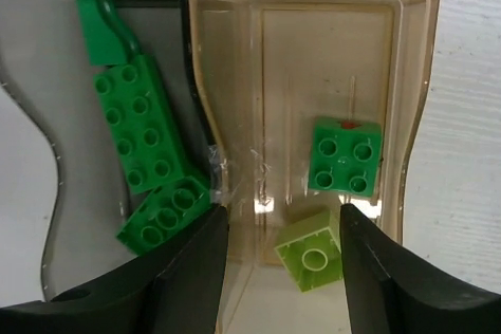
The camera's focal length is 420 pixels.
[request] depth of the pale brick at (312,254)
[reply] Roughly 21.4 cm.
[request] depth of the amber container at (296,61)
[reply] Roughly 20.5 cm.
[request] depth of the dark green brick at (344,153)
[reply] Roughly 19.2 cm.
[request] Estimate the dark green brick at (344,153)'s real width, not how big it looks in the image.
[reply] Roughly 3.1 cm.
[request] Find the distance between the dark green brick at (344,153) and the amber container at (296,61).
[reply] Roughly 5.2 cm.
